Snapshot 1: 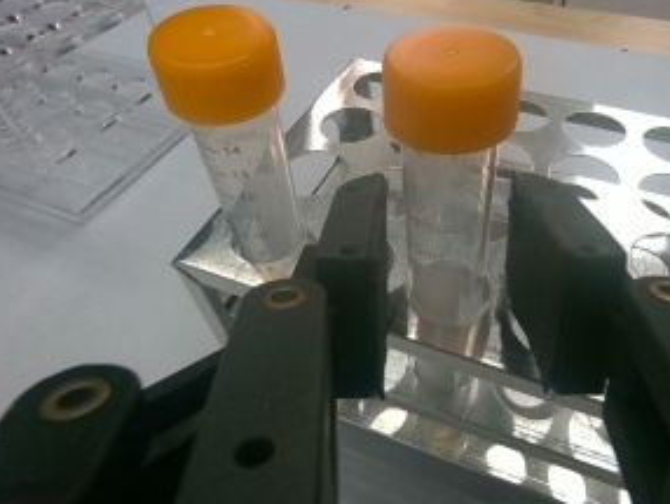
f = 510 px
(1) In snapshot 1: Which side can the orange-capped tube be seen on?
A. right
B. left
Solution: A
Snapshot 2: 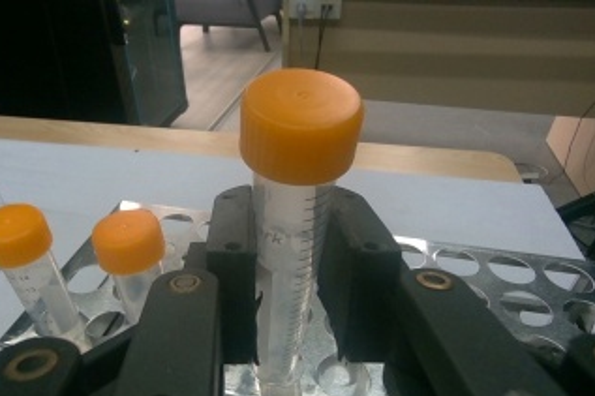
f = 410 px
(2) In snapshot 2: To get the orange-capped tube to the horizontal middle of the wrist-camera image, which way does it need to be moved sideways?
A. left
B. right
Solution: B
